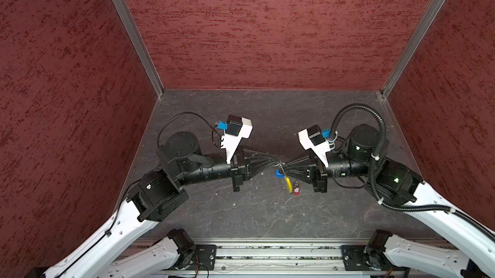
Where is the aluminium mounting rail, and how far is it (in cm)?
(231, 258), 76.7 cm
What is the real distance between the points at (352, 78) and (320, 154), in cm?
83.1
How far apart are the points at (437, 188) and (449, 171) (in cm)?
9.5
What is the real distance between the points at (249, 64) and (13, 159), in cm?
85.2
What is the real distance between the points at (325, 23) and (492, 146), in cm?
68.8
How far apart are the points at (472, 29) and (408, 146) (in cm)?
53.6
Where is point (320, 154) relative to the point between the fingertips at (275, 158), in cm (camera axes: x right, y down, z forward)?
9.4, -1.2, -2.3
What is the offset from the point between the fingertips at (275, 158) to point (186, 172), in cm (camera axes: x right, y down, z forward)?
-16.9, 1.2, -7.9
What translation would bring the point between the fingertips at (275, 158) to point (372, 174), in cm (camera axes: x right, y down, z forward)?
19.9, 2.9, -3.2
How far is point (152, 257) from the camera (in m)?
0.578
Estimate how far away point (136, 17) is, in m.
0.966
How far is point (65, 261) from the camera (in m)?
0.399
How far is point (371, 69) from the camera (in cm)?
117.4
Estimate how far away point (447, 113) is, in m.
0.866
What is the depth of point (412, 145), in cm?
107.3
